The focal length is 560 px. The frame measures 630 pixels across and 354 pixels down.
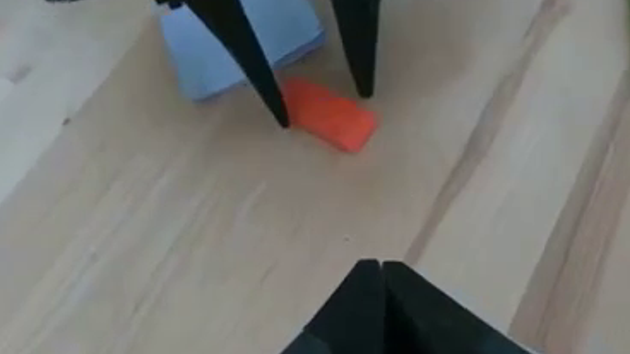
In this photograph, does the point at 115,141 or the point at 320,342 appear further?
the point at 115,141

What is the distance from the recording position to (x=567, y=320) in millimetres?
200

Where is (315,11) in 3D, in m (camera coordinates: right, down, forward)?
(0.001, -0.087, 0.294)

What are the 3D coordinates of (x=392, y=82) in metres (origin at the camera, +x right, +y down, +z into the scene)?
(0.037, -0.045, 0.264)

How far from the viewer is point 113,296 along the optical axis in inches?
9.46

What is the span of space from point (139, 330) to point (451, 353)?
19.1 centimetres

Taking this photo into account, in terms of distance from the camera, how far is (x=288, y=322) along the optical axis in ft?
0.723

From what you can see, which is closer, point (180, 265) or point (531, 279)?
point (531, 279)

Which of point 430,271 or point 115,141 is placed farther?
point 115,141

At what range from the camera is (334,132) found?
0.824 feet

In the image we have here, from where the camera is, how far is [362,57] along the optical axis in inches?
9.86

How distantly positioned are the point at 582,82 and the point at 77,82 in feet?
0.833

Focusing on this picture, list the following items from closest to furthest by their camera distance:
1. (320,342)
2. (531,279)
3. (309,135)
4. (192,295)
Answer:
(320,342) → (531,279) → (192,295) → (309,135)

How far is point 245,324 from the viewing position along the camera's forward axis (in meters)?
0.223

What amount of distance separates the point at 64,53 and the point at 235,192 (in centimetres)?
14.3

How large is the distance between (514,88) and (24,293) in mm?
239

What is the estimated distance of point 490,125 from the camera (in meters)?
0.244

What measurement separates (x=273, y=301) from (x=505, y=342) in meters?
0.164

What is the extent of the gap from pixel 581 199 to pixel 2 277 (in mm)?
256

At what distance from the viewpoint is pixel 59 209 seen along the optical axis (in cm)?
26.7

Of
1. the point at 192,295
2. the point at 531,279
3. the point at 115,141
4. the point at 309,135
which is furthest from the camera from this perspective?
the point at 115,141

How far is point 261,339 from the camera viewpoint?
0.219m

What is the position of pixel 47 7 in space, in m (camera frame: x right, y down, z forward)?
(-0.159, -0.101, 0.336)
